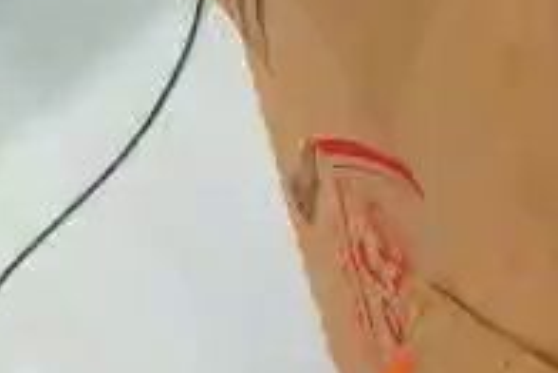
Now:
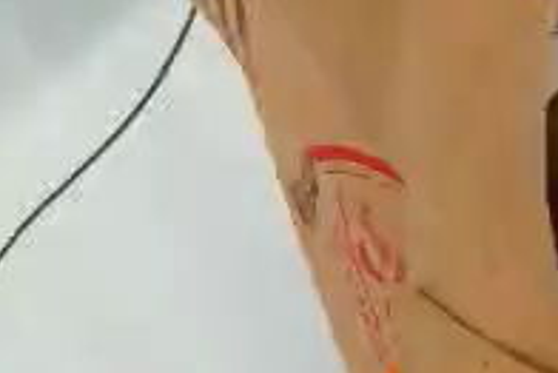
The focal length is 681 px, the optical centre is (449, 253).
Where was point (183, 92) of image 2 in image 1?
[182, 116]
